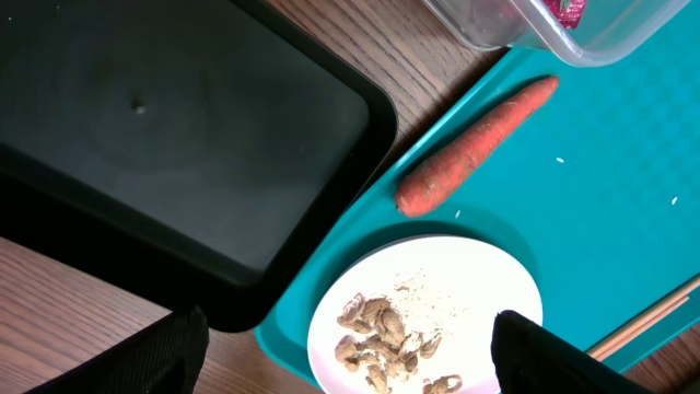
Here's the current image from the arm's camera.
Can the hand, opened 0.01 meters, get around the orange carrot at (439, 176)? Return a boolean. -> False
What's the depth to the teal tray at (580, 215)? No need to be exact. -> 0.27 meters.
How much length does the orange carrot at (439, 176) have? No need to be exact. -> 0.13 meters.
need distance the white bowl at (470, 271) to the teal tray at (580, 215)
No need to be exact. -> 0.10 meters.
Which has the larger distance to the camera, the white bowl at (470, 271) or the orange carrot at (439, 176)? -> The white bowl.
